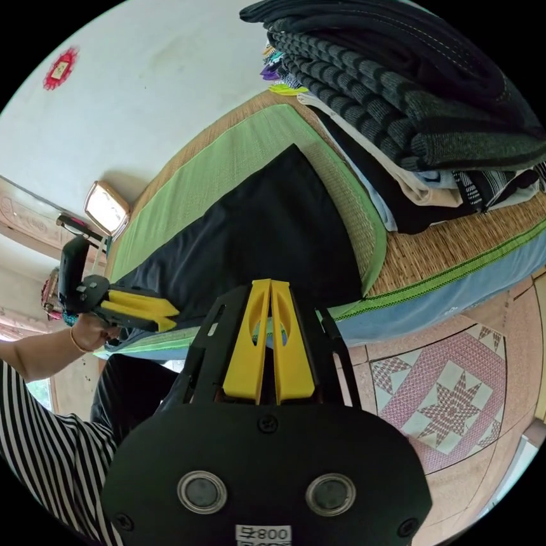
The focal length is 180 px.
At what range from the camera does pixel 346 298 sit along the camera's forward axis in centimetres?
17.6

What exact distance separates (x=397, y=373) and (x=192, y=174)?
3.396ft

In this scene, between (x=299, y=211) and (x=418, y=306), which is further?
(x=299, y=211)

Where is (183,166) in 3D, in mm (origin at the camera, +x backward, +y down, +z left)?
(-654, -480, 386)

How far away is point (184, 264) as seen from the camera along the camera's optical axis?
1.104 ft

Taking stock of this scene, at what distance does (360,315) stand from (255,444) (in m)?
0.170

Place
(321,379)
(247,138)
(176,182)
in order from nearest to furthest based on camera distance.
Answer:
(321,379)
(247,138)
(176,182)

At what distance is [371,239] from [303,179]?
14.9 cm

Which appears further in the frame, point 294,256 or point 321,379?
point 294,256

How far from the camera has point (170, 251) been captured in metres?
0.395

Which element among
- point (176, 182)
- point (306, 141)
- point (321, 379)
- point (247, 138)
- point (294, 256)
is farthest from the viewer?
point (176, 182)

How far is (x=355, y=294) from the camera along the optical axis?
0.173m

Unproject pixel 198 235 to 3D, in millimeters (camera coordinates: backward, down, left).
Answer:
(-351, -81, 155)

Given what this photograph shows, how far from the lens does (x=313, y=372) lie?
2.46 inches

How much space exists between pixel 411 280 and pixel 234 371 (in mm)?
187

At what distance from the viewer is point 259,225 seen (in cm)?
27.3

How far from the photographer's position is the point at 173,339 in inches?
11.44

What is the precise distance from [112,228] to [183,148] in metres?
0.832

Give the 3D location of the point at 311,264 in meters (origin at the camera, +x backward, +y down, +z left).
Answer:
(-0.210, -0.011, -0.046)

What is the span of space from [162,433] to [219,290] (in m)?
0.240

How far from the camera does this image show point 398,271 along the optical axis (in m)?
0.164

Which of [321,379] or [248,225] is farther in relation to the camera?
[248,225]

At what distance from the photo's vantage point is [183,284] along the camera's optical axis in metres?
0.316
